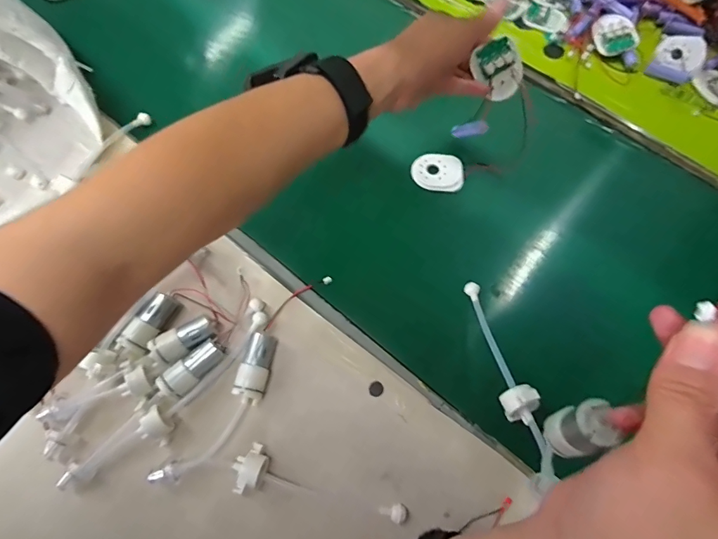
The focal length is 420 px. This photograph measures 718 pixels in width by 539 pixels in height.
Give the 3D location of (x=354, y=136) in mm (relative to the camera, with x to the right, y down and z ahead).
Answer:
(-4, -108, 338)

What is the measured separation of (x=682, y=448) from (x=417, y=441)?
235 mm

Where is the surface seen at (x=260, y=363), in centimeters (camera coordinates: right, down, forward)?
(-8.9, 8.4, 37.6)

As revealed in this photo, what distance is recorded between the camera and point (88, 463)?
0.354 meters

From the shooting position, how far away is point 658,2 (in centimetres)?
59.2

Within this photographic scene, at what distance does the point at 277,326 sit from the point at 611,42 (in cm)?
55.6

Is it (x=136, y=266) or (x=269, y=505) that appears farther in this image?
(x=269, y=505)

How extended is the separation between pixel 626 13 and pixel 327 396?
62.2 centimetres

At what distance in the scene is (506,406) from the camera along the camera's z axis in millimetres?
334

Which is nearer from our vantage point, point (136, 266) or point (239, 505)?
point (136, 266)

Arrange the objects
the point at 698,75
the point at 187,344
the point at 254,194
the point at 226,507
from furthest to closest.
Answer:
the point at 698,75
the point at 187,344
the point at 226,507
the point at 254,194

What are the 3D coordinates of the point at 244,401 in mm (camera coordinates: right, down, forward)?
(-102, 118, 371)

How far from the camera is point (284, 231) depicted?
18.83 inches

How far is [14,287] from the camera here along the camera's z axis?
0.188 meters

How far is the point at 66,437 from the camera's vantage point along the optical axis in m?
0.366

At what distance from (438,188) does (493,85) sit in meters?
0.118

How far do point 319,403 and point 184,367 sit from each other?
0.126m

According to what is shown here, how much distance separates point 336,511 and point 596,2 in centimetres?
70.2

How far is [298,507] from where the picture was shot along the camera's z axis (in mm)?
349

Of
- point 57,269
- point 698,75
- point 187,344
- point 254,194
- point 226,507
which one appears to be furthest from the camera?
point 698,75

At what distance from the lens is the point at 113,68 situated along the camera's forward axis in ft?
2.292

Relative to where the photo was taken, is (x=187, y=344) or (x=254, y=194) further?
(x=187, y=344)

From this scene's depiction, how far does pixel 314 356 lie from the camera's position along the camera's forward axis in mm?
396
